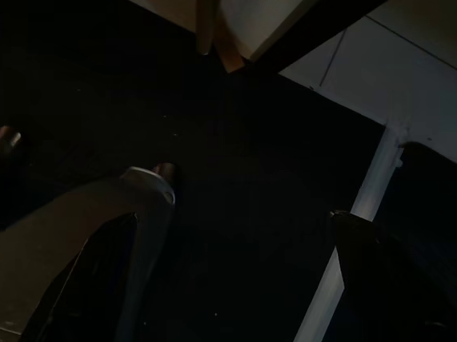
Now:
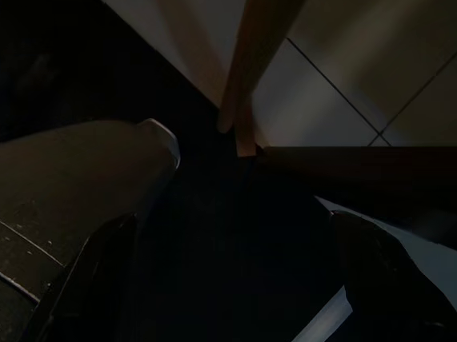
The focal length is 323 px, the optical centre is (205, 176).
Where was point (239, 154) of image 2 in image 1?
[228, 70]
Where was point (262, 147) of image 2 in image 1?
[248, 57]
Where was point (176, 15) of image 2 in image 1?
out of view
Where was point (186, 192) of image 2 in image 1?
[190, 124]
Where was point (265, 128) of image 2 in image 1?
[243, 37]
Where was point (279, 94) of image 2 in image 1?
[246, 1]
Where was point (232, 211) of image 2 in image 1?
[240, 127]
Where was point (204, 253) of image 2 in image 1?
[227, 177]
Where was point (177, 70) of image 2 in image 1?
[141, 7]
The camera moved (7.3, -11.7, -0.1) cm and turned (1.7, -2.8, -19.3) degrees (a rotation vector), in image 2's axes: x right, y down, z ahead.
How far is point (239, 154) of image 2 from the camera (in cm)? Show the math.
Same point in image 1: (228, 70)
Lens distortion: small
With the camera's turn undone = (228, 70) rotated by (-1.7, 2.8, 19.3) degrees = (276, 96)
Shift in y = 96 − 154 = -58 px
Pixels from centre = 96 − 176 = -80 px
Depth = (focal length × move down − pixels from centre × move ahead) ÷ shift = (323 × (-11.7) − (-80) × (-0.1)) ÷ (-58) = (-3779.1 − 8) ÷ (-58) = -3787.1 ÷ (-58) = 65.3 cm
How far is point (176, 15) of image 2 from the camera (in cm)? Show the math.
Same point in image 1: out of view, so can't triangulate
Depth by eye ≈ 61.9 cm
